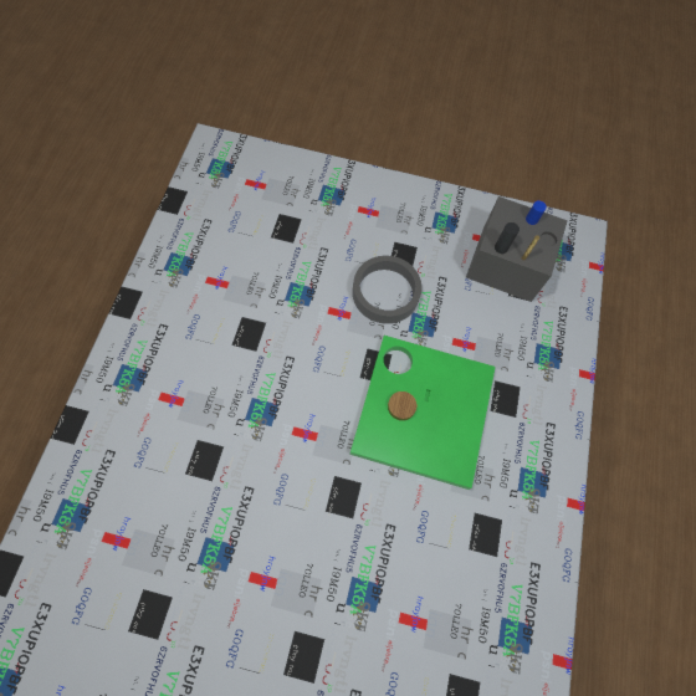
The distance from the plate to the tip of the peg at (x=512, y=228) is 4.5 cm.
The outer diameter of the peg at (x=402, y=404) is 3.5 cm.
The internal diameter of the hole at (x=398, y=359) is 3.9 cm.
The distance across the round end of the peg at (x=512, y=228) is 1.8 cm.
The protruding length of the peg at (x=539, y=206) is 2.9 cm.
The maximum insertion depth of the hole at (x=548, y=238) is 0.6 cm.
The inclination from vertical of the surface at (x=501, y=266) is 0 deg.
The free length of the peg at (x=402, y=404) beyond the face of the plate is 1.0 cm.
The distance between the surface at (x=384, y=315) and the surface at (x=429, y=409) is 13.8 cm.
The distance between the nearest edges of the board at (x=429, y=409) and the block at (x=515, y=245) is 12.1 cm.
